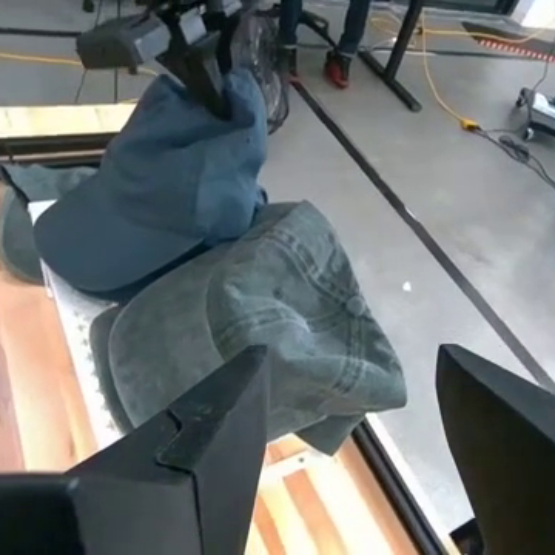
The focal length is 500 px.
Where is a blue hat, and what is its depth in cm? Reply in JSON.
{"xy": [171, 198], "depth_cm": 40.5}
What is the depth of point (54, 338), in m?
0.564
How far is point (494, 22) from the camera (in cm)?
483.8
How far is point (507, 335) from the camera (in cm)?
202.4
